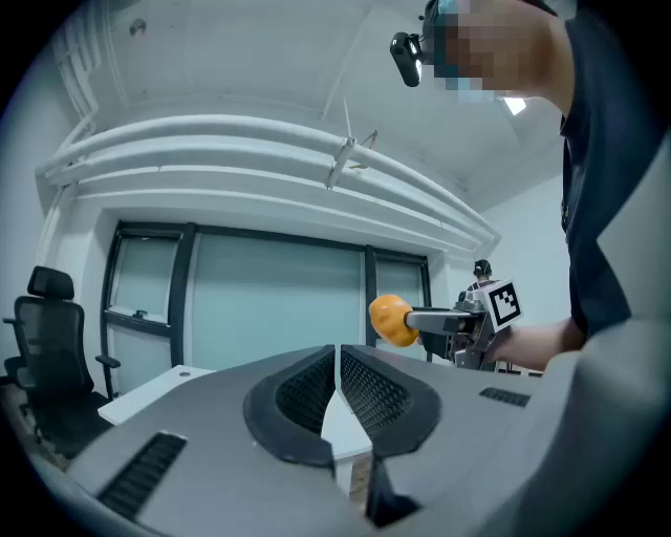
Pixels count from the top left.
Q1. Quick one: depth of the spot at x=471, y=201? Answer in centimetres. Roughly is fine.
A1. about 242 cm

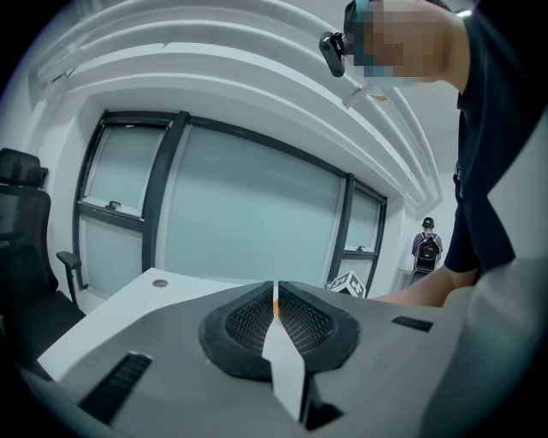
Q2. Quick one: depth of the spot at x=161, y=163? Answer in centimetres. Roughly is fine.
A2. about 68 cm

